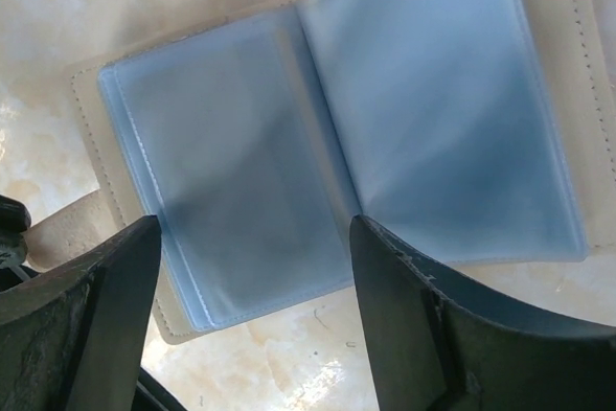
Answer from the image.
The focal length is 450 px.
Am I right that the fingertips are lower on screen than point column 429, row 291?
No.
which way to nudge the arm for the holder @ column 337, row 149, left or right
Hmm, right.
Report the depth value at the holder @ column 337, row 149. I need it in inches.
It's about 5.8 in away.
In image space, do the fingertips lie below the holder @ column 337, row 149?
Yes.
